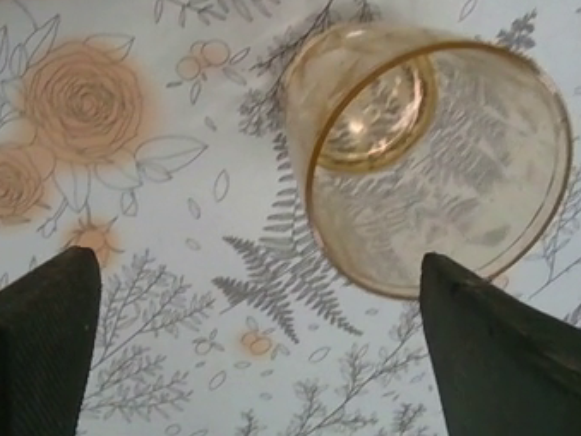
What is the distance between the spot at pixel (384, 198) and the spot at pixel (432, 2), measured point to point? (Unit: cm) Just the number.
7.6
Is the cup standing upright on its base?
No, the cup is lying on its side.
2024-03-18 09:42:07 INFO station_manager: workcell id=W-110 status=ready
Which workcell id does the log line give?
W-110
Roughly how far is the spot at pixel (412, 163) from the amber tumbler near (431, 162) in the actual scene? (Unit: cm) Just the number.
0.8
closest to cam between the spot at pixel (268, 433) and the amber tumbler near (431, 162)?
amber tumbler near (431, 162)
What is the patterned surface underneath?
The patterned surface is under a see-through amber cup.
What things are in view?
A clear amber cup, a floral-patterned surface and two dark gripper fingers.
